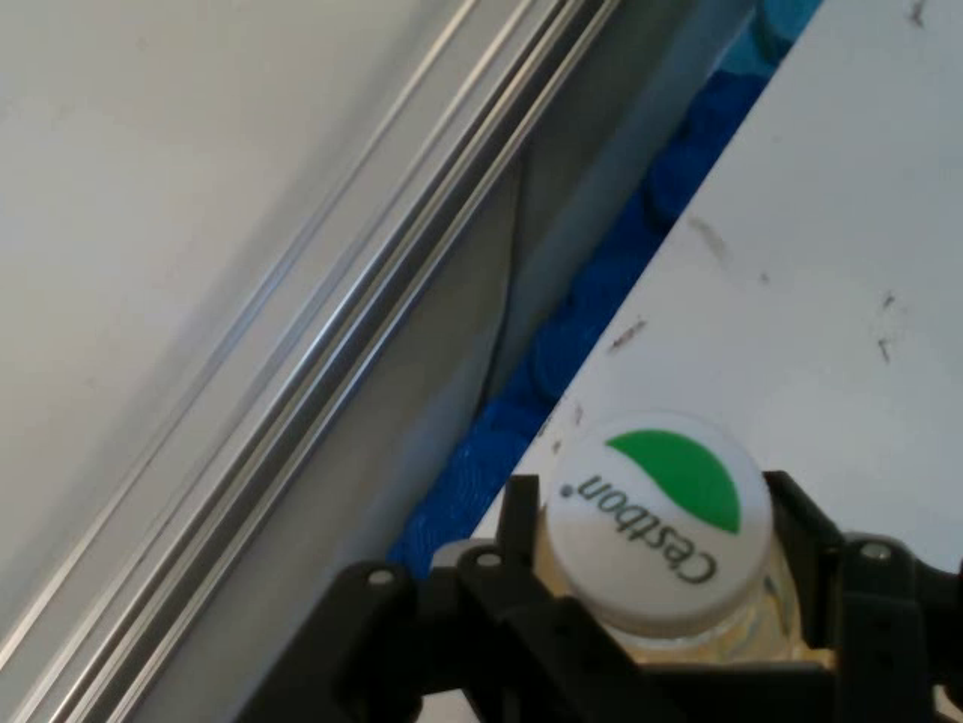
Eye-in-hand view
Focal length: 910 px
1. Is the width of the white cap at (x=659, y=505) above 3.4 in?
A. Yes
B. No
B. No
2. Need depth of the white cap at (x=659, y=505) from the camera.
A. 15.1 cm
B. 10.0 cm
A. 15.1 cm
